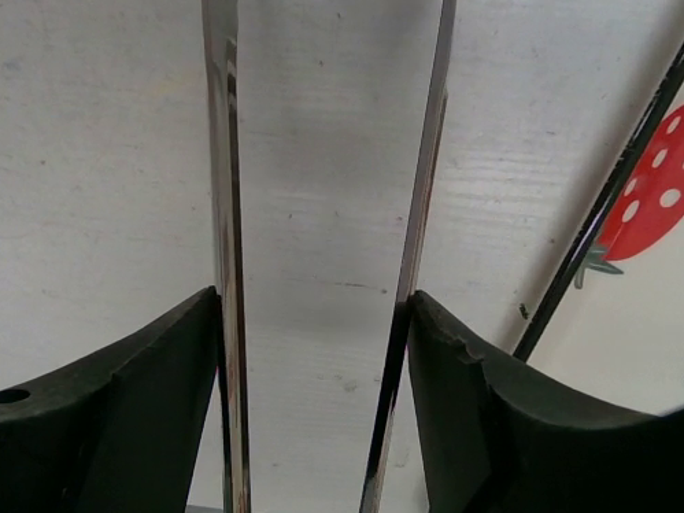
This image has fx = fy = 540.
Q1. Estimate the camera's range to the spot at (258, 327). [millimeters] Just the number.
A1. 250

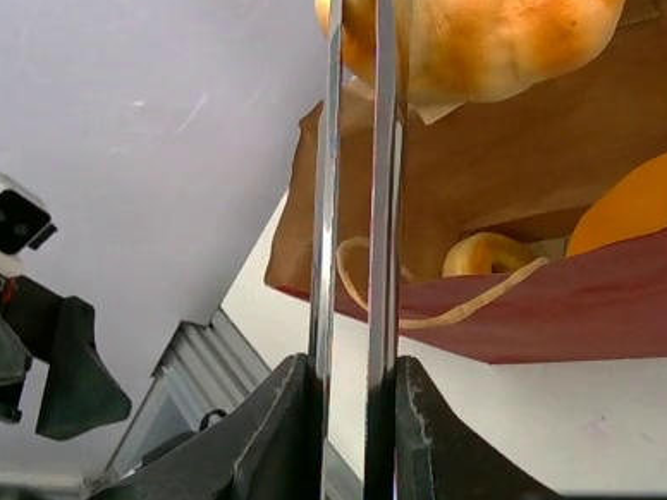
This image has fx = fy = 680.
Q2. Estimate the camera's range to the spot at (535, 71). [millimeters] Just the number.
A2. 139

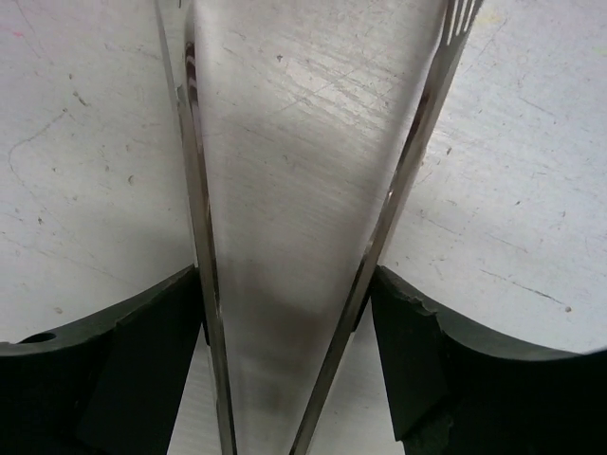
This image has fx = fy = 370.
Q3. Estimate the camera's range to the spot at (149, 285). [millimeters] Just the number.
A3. 152

